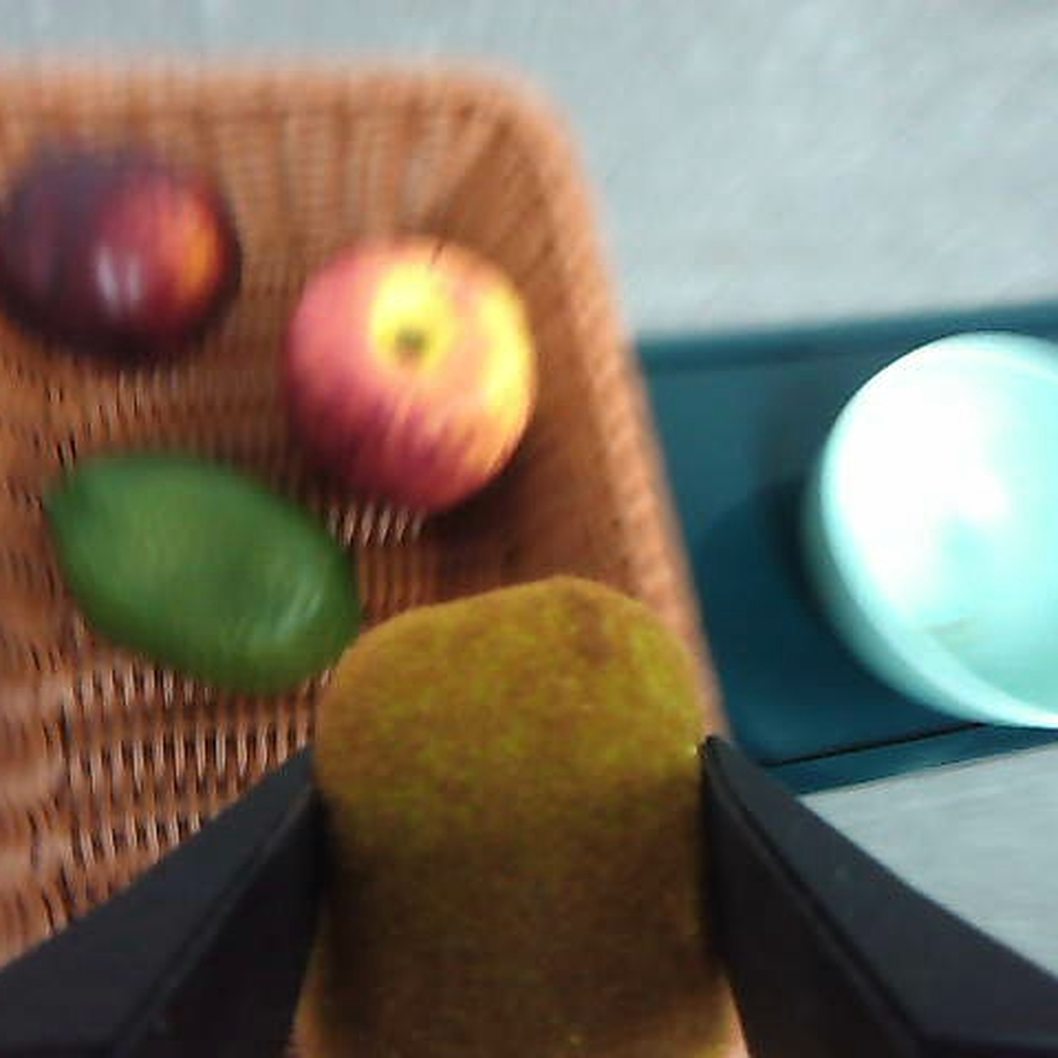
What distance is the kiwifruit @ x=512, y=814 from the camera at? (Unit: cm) Looks like 10.0 centimetres.
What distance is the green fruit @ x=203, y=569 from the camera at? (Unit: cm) Looks like 24.5 centimetres.
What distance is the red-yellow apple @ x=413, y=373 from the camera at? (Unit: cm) Looks like 26.0 centimetres.
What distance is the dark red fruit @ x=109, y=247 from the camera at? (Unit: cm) Looks like 26.6 centimetres.
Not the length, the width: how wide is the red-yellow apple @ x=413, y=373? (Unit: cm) Probably around 6.6 centimetres.
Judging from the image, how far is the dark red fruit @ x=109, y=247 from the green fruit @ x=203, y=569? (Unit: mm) That's roughly 92 millimetres.
